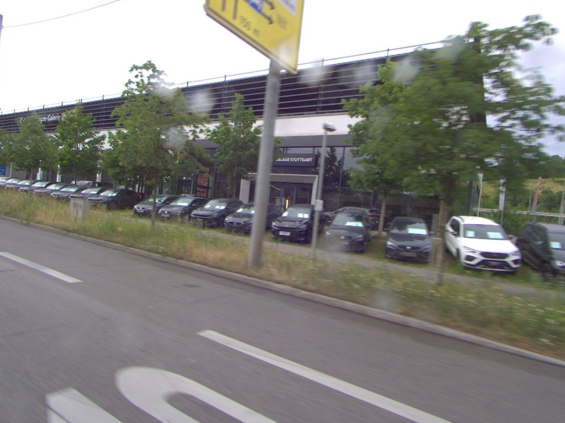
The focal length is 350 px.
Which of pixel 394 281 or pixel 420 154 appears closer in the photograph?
pixel 420 154

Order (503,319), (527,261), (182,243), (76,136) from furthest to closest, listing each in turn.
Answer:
(76,136), (527,261), (182,243), (503,319)

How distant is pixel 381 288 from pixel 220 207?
44.5 feet

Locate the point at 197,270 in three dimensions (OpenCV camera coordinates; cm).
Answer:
(-218, 145, 880)

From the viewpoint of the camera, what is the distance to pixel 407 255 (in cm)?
1309

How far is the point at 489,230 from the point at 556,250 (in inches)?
97.5

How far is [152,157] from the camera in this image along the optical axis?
1117 cm

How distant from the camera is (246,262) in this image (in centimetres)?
892

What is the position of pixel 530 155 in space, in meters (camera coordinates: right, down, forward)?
(4.55, -0.99, 6.62)

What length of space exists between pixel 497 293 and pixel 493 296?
0.20 metres

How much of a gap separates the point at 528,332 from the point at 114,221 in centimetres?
1308

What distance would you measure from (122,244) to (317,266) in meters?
6.17

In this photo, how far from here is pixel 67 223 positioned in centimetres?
1335

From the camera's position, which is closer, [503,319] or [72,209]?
[503,319]

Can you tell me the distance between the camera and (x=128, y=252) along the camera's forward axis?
10325 millimetres

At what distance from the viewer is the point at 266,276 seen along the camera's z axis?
818cm

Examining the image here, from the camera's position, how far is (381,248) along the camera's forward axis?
15.6 metres

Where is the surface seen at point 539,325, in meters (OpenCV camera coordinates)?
(4.44, 1.91, 6.16)

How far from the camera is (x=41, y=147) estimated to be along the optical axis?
56.1 feet

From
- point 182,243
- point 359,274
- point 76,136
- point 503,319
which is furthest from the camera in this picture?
point 76,136

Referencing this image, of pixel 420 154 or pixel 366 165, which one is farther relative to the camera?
pixel 366 165

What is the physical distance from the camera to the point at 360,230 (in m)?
14.9

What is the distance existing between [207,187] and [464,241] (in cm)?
3831
